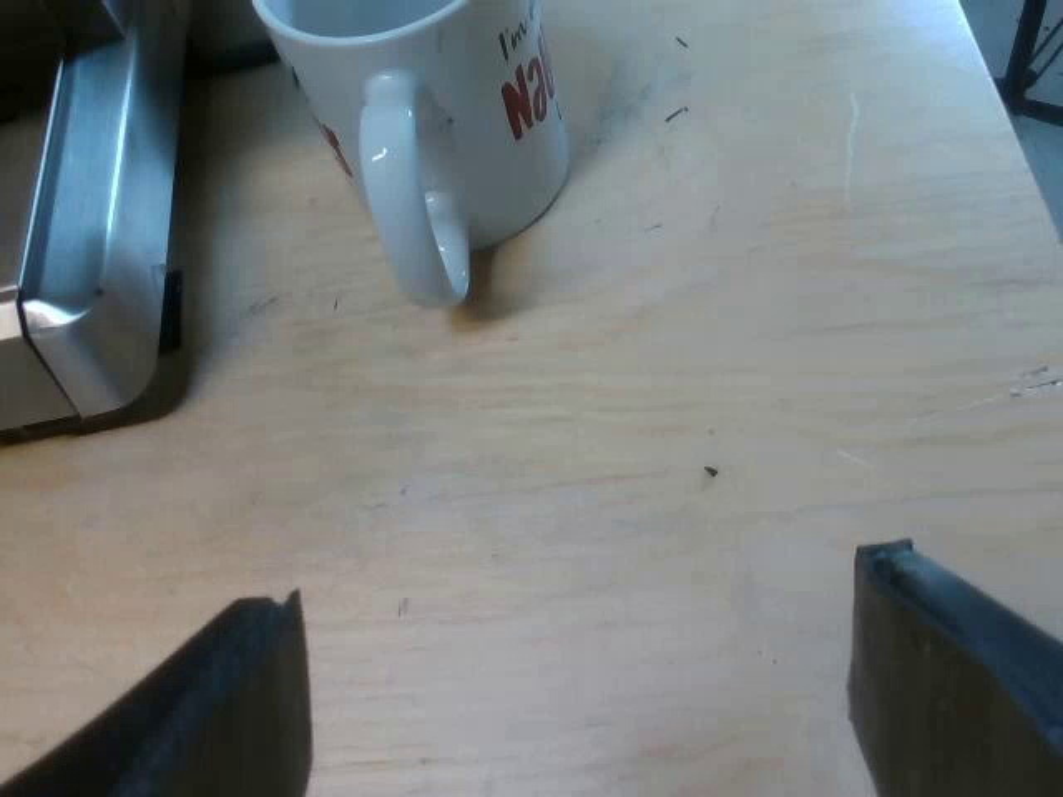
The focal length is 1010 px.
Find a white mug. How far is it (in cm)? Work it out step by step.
Pixel: (484, 115)
Opposite edges: (341, 159), (546, 49)
Size in the image = √((546 − 341)² + (159 − 49)²) = 233 px
Real size ≈ 7.2 cm
Depth = focal length × real size / size in the image = 1010 × 7.2 / 233 = 31.2 cm
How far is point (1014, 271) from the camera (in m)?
0.309
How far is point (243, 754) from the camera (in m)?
0.092
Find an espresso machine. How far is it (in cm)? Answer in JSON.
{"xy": [92, 216], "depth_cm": 32.3}
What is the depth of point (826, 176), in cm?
34.0
